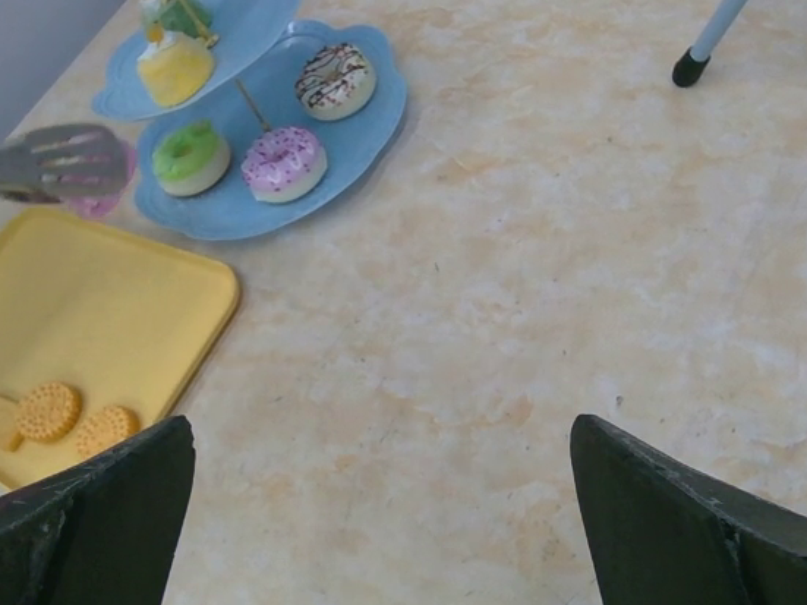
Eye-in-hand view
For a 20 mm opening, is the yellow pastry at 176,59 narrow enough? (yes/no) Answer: no
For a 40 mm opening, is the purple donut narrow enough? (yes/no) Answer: no
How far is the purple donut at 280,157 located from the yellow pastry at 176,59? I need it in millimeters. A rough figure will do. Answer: 101 mm
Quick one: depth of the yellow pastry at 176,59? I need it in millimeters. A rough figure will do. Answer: 444 mm
